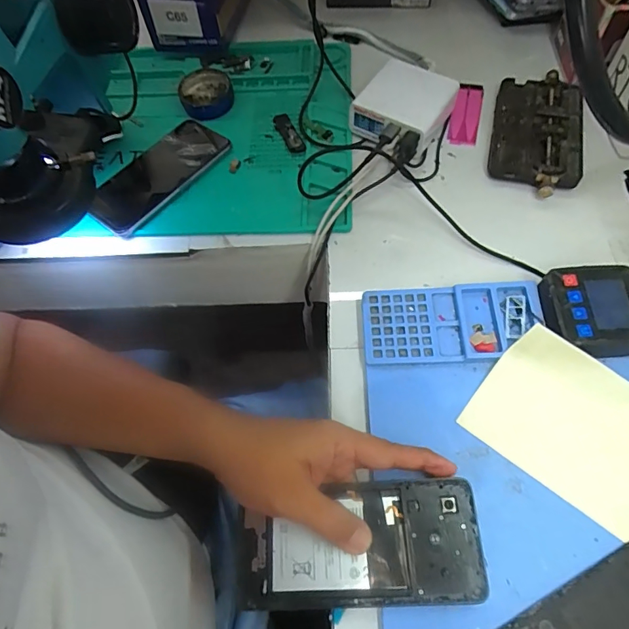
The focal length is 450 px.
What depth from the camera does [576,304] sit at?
0.357m

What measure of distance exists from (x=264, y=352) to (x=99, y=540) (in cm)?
93.4

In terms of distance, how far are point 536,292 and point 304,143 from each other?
0.291 meters

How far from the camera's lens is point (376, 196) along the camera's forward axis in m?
0.465

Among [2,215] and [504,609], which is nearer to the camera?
[504,609]

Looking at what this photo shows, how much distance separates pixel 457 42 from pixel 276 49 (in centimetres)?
23.3

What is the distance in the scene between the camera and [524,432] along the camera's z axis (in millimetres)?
365

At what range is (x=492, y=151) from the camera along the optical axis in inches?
18.71

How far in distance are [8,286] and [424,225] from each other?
0.466 m

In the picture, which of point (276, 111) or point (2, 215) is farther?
point (276, 111)

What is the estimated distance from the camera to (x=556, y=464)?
0.359 metres

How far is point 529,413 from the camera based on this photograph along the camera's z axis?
0.363 metres

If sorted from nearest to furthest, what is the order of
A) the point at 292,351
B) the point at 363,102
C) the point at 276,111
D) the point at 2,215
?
the point at 2,215
the point at 363,102
the point at 276,111
the point at 292,351

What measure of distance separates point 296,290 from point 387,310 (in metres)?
0.155

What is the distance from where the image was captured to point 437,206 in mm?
467

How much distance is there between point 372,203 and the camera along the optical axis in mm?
462

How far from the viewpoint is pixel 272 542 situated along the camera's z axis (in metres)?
0.309

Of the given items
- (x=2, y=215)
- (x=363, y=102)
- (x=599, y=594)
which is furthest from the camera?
(x=363, y=102)

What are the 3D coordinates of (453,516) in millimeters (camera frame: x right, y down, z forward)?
(94, 136, 304)

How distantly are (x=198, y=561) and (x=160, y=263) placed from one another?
29.5cm

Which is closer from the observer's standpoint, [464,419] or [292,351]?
[464,419]

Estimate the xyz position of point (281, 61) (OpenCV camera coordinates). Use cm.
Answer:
(-4.2, -32.3, 58.2)

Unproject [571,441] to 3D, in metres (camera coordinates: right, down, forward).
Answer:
(0.204, 0.101, 0.357)
